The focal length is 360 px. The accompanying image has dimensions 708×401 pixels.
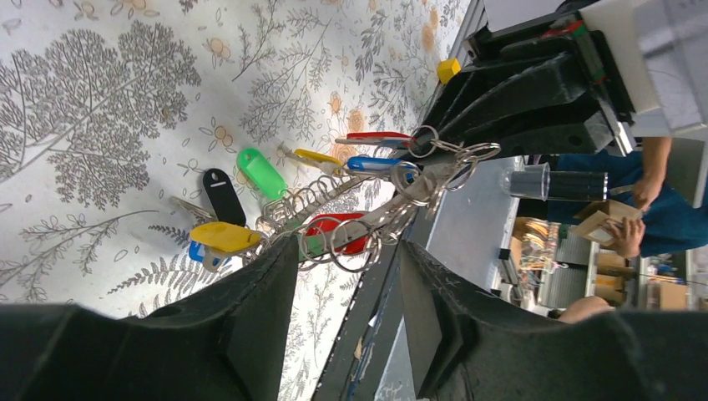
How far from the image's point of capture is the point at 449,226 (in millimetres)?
621

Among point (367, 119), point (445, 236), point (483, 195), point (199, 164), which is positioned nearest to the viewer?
point (199, 164)

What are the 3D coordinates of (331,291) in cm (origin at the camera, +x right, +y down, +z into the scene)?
(-2.5, 9.1, 37.7)

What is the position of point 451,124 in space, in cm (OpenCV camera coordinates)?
(5.7, -4.8, 21.6)

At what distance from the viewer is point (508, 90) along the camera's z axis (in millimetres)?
187

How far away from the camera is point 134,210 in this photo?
21.7 cm

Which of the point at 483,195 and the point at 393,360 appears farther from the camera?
the point at 483,195

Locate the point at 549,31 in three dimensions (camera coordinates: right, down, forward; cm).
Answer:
(9.7, -8.6, 17.7)

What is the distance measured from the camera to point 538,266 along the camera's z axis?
10.433 ft

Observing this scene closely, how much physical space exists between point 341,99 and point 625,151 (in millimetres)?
253

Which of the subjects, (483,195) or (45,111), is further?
(483,195)

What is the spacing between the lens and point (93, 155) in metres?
0.198

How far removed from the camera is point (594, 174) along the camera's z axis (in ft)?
2.719

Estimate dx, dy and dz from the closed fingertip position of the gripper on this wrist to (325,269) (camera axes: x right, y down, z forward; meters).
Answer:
(-0.029, 0.048, 0.217)

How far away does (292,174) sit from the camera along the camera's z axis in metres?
0.321

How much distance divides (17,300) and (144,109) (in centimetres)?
12.0

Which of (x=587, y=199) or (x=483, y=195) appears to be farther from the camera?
(x=587, y=199)

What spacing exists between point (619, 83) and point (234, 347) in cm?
20.0

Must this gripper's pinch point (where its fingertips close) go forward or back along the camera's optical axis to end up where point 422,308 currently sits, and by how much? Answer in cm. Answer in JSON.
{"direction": "back", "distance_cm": 4.5}

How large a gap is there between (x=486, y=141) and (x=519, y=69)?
0.141ft

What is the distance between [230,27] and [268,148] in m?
0.093

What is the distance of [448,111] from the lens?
234mm

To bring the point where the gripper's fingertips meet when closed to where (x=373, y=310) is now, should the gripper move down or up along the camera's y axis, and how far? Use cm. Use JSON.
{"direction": "down", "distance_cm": 11.2}

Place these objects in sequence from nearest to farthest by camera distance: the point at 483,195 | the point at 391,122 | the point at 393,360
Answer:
1. the point at 391,122
2. the point at 393,360
3. the point at 483,195

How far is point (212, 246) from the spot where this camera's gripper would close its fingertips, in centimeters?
8.7

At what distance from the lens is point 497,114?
0.651 ft

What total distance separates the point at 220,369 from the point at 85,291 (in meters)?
0.188
